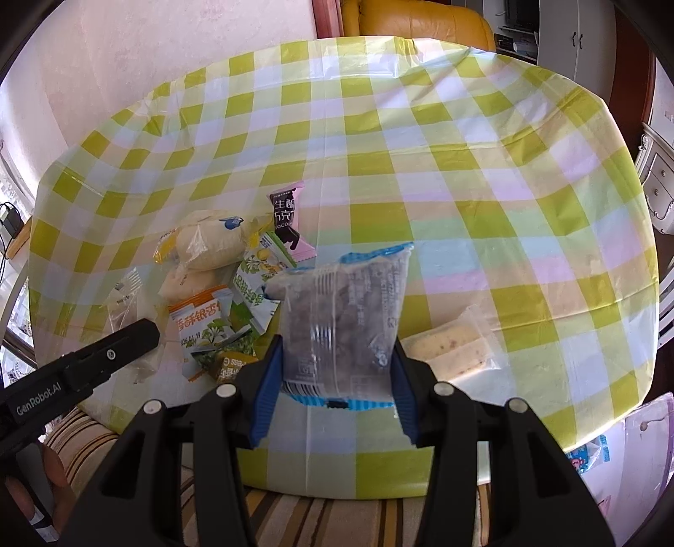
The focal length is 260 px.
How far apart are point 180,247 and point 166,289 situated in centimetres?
5.0

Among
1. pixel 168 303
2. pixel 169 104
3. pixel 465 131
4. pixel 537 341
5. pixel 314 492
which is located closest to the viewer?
pixel 314 492

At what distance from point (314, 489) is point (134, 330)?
0.466 feet

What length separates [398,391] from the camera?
0.09m

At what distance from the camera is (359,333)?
0.10 meters

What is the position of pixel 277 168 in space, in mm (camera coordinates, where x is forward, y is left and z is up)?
(325, 79, 147)

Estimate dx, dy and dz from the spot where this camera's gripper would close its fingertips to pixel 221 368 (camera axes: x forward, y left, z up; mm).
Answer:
(8, 69, -18)

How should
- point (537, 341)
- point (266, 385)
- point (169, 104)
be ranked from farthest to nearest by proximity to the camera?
point (169, 104)
point (537, 341)
point (266, 385)

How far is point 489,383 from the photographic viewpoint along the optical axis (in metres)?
0.14

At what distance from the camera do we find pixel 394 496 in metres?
0.11

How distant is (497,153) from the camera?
272 mm

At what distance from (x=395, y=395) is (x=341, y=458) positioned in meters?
0.08

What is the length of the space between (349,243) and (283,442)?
6.65 inches

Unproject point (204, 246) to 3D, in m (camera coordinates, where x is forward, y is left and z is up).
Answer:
(0.186, 0.103, 0.024)

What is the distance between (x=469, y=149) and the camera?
0.29 meters

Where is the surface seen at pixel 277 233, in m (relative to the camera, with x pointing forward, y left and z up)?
(0.216, 0.050, 0.038)

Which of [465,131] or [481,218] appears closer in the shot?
[481,218]

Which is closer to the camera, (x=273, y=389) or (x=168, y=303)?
(x=273, y=389)

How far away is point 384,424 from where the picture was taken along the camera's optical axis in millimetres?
141

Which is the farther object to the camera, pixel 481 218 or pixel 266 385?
pixel 481 218

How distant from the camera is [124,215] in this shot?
1.069 ft

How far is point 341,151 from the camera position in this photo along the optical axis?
329 millimetres

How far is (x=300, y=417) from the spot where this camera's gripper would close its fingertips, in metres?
0.06

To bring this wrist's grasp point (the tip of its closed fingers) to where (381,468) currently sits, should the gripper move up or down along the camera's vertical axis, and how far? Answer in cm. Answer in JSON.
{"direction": "down", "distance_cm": 7.9}

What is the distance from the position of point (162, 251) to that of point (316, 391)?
17.3cm

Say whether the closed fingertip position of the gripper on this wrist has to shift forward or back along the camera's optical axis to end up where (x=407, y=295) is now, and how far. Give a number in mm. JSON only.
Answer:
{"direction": "forward", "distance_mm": 64}

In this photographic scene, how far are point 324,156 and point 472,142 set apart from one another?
0.686 ft
